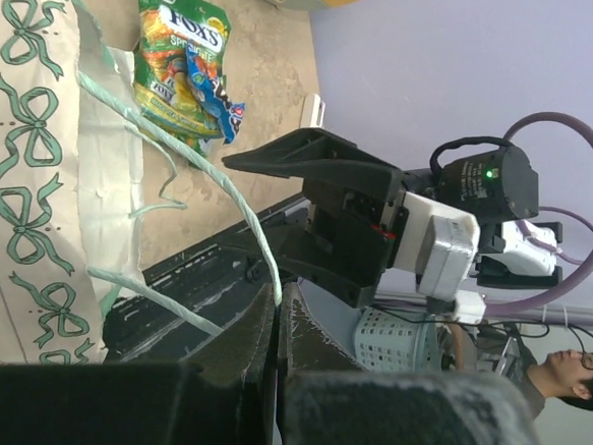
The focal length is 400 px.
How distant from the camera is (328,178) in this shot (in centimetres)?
26.7

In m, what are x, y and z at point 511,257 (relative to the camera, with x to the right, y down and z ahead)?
(0.269, 0.043, 0.487)

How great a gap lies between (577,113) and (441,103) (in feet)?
0.76

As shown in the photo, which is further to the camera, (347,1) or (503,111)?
(503,111)

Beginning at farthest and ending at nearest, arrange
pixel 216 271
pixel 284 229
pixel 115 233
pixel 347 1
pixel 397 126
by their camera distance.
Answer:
pixel 397 126 → pixel 347 1 → pixel 216 271 → pixel 284 229 → pixel 115 233

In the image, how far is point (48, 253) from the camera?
139 millimetres

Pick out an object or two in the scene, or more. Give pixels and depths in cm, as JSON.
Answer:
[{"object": "packet", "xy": [181, 60], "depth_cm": 43.7}]

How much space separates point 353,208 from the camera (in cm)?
29.8

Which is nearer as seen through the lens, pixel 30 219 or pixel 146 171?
pixel 30 219

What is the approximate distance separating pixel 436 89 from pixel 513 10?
176 millimetres

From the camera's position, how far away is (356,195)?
29.7cm

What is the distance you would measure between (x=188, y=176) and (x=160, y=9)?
202 millimetres

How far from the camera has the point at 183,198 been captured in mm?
530

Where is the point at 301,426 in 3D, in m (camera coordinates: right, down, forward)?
(0.000, 0.016, 0.030)

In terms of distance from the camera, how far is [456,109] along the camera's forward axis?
0.77 metres

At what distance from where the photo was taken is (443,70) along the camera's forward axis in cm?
76.2

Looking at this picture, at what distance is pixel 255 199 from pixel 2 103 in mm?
538

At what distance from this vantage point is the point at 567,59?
2.165 ft
